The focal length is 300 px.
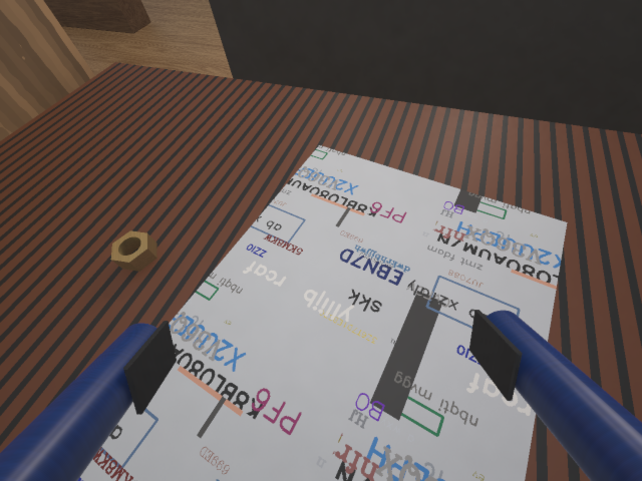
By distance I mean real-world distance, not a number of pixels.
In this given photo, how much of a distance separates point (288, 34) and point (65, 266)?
54.0 cm

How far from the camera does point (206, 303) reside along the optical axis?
0.202 m

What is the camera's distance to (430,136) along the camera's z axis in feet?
0.929

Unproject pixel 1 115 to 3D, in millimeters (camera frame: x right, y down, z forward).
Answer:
(-415, -162, 387)

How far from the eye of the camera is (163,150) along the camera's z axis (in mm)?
300

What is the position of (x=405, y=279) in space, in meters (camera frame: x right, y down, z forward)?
(0.057, 0.026, 0.202)

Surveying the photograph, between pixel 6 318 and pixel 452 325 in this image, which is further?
pixel 6 318

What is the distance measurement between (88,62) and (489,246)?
277.1 cm

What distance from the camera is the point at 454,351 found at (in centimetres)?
17.4

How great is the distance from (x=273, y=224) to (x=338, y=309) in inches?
3.41

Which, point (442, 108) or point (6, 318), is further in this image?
point (442, 108)

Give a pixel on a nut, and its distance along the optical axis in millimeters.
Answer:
[129, 247], 227 millimeters

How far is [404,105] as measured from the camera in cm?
31.4

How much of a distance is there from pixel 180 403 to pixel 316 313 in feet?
0.303

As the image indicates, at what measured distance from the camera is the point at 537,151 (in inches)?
10.30

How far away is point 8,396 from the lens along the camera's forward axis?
0.583ft

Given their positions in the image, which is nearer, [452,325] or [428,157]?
[452,325]

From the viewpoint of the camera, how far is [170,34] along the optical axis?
219.8 centimetres
